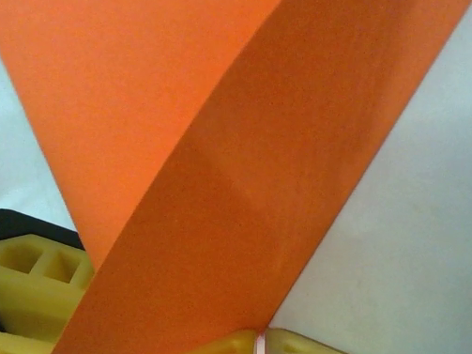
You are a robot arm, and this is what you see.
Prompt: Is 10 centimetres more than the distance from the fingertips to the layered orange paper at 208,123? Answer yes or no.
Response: Yes

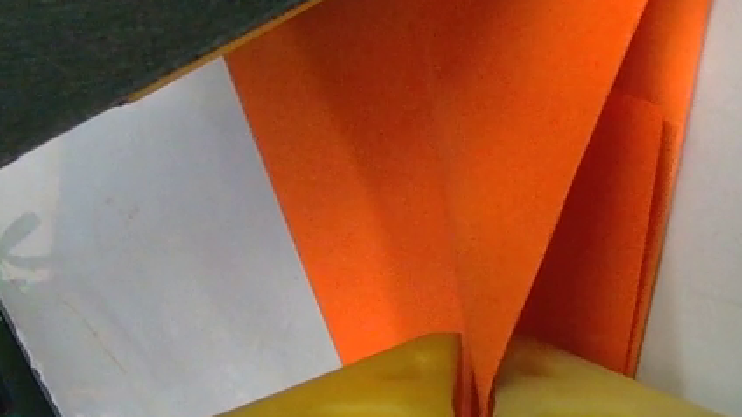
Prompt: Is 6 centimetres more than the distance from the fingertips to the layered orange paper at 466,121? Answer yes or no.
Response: Yes

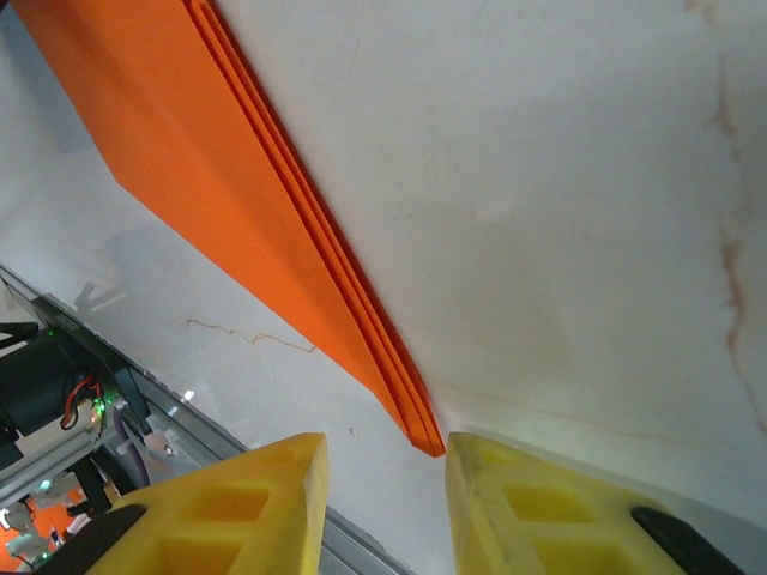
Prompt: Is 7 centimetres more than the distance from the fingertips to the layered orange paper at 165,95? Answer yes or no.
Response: No

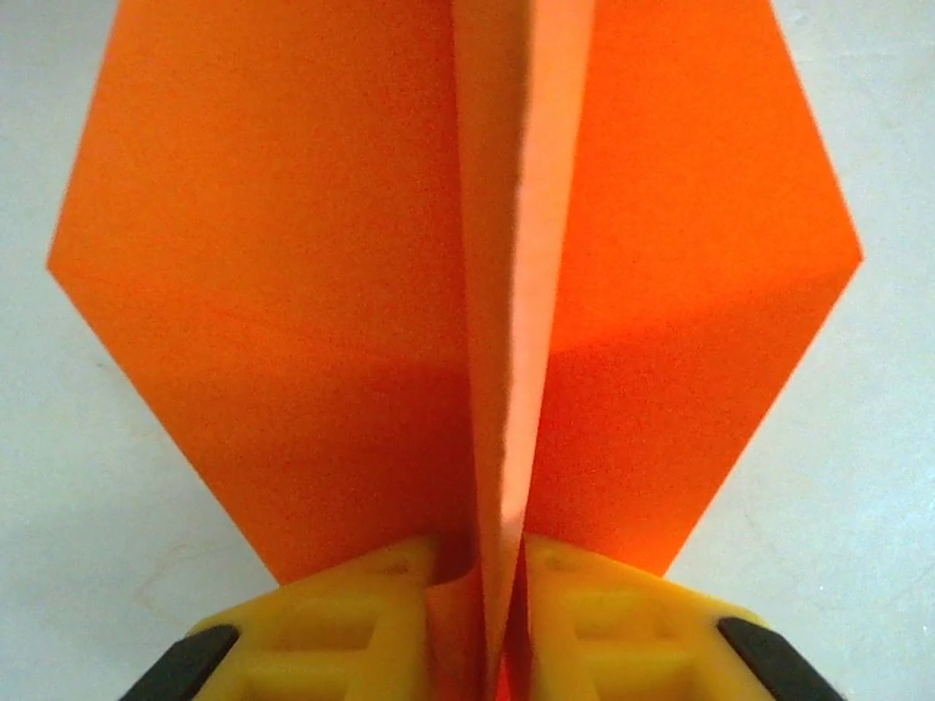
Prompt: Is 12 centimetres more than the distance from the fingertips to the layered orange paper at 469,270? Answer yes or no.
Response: Yes

